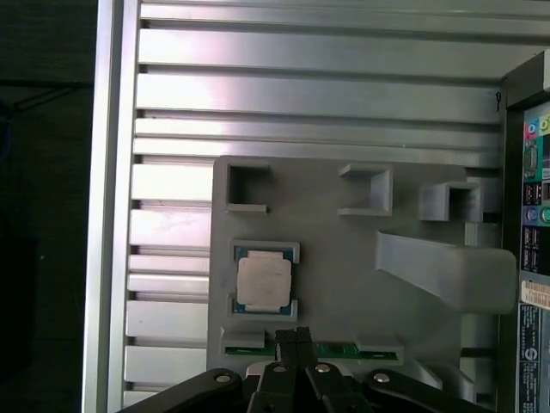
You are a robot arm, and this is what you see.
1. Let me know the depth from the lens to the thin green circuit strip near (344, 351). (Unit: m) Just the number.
0.28
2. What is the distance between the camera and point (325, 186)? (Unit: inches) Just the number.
11
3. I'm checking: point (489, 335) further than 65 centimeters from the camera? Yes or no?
no
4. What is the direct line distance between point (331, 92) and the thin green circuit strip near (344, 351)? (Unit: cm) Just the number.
22
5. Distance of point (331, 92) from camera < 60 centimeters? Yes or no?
yes
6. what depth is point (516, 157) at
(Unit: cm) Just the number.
28
